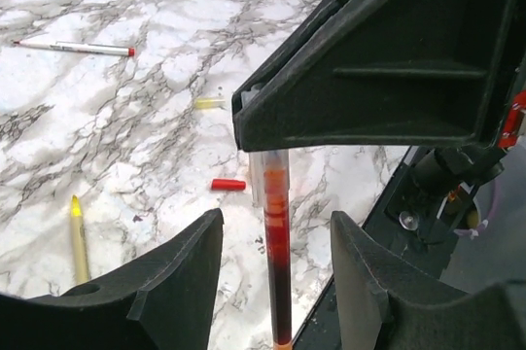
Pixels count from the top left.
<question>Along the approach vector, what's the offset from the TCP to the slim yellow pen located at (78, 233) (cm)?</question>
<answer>10.8 cm</answer>
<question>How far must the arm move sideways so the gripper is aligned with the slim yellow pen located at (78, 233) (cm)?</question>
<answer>left by 20.3 cm</answer>
